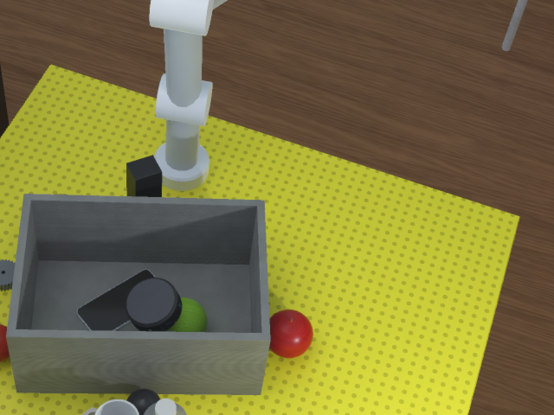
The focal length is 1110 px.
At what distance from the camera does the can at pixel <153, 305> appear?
5.6 feet.
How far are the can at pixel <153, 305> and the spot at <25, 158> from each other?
1.5 feet.
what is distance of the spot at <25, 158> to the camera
6.6 feet.
